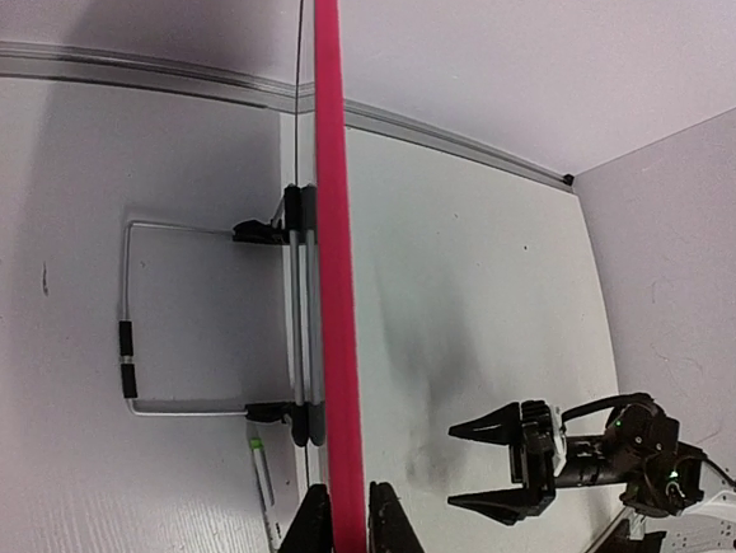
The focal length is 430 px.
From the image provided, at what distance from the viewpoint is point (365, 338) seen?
0.438 meters

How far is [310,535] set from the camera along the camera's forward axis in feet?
0.230

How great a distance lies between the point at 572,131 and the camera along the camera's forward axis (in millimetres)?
700

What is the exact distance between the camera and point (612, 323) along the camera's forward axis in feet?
2.798

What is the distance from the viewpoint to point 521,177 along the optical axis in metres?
0.741

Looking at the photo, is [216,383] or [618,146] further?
[618,146]

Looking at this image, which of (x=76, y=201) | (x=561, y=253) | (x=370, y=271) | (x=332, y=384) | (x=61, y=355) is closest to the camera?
(x=332, y=384)

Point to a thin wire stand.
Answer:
[126,342]

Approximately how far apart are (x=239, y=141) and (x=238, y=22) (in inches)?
4.88

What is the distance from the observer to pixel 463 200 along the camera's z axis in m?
0.604

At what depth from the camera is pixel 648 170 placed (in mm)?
780

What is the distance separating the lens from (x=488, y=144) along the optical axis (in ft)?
2.342

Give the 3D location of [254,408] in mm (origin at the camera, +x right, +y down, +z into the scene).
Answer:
(-93, 110, 340)

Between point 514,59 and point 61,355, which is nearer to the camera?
point 61,355

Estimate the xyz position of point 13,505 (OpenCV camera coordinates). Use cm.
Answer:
(-25.6, 16.6, 20.8)

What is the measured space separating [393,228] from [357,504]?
441mm

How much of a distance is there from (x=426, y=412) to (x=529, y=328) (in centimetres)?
25.7

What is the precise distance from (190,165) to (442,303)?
0.328m
